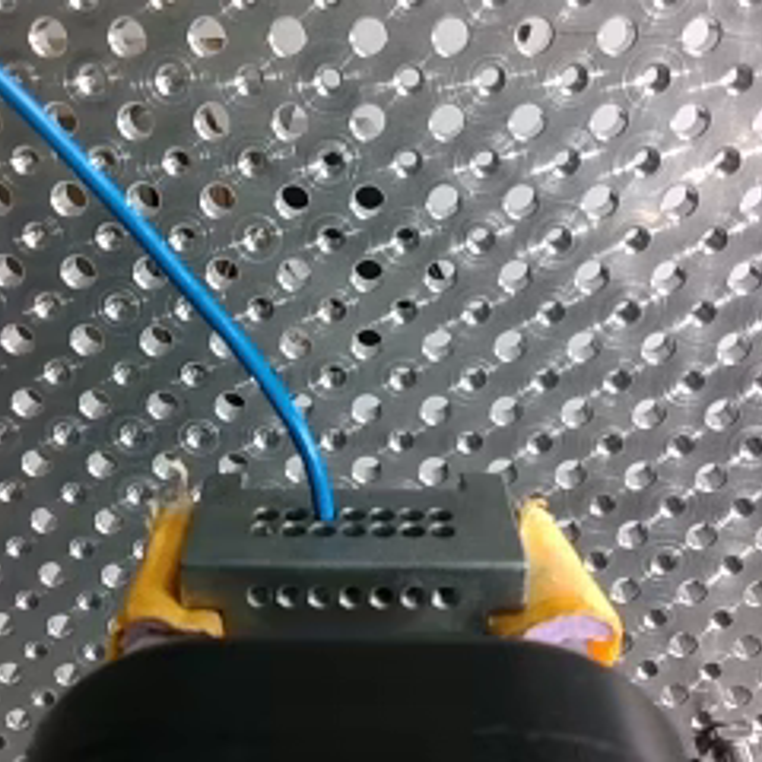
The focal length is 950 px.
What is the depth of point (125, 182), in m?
0.255
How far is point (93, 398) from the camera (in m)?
0.286
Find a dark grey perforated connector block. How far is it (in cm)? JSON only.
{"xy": [404, 569], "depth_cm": 10.9}
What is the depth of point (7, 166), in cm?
25.5
